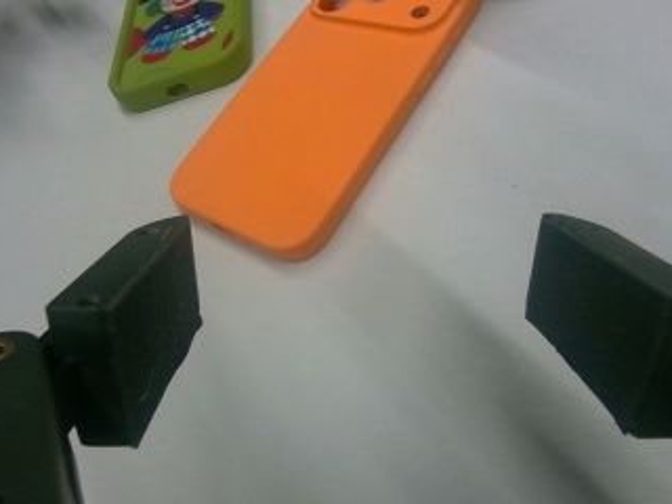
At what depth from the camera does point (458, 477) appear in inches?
4.62

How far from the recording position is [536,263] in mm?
96

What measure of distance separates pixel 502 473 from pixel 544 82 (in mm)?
135

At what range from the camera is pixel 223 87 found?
0.223 m

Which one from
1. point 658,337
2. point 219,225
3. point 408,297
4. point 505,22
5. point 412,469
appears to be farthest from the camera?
point 505,22

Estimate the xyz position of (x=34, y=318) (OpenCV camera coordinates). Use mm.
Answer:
(-125, 28, 187)

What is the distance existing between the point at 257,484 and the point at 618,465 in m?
0.094

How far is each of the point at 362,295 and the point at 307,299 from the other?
0.019 meters

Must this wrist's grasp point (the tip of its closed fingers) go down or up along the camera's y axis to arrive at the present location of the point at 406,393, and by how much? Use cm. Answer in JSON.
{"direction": "down", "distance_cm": 3.4}

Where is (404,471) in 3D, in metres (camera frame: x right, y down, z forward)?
(0.018, 0.059, 0.122)

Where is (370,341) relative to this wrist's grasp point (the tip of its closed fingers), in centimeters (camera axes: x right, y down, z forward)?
(0.3, 2.1, 2.9)

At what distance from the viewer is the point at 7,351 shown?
0.066m

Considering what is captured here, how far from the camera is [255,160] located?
0.579 ft

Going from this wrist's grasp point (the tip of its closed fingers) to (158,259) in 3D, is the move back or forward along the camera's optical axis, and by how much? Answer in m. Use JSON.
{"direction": "back", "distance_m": 0.031}

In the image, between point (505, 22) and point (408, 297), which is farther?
point (505, 22)

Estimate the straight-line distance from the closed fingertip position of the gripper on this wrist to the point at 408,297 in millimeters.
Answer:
37

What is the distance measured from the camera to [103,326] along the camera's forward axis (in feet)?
0.216

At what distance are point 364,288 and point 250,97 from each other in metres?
0.101

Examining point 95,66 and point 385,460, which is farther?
point 95,66

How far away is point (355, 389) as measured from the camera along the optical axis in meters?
0.136

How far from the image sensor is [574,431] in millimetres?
115

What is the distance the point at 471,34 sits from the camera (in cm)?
19.2

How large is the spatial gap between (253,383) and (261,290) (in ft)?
0.106

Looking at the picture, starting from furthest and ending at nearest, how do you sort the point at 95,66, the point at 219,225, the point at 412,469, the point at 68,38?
the point at 68,38, the point at 95,66, the point at 219,225, the point at 412,469

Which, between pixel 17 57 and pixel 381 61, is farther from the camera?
pixel 17 57

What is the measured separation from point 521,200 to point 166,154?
155 mm

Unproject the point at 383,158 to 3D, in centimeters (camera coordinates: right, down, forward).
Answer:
(1.8, -3.6, 17.4)
